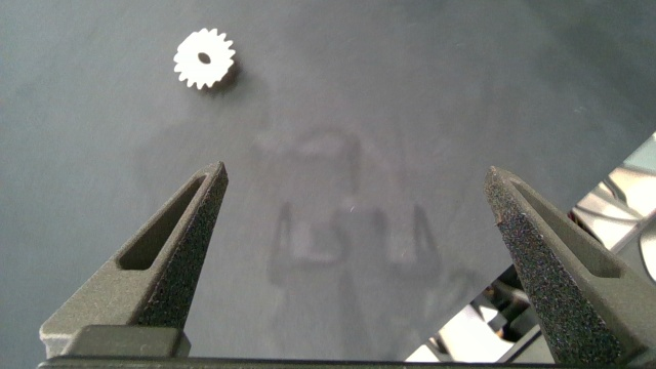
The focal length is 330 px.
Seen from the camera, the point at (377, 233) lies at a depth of 265mm.
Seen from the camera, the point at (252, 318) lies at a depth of 262mm.
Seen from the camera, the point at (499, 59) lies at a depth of 274mm.
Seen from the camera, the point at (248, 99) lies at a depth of 272mm.
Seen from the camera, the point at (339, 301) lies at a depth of 262mm.
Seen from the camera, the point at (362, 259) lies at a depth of 264mm.
